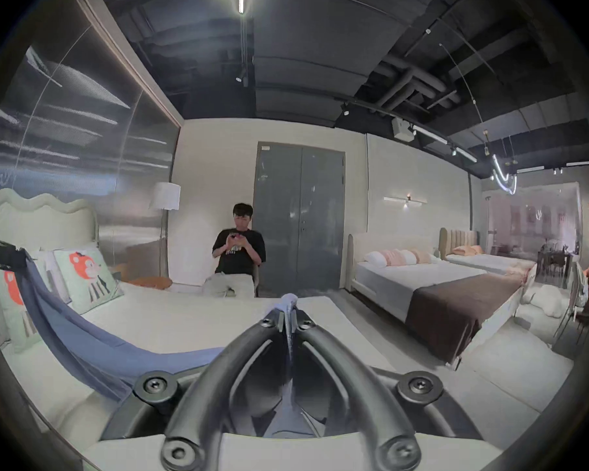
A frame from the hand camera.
In camera coordinates, the point at (173, 232) has a depth of 2.5m.
Along the optical axis, the point at (354, 159) is offset behind the point at (246, 325) by 2.1m.
The camera depth at the point at (269, 271) is 2.8m.
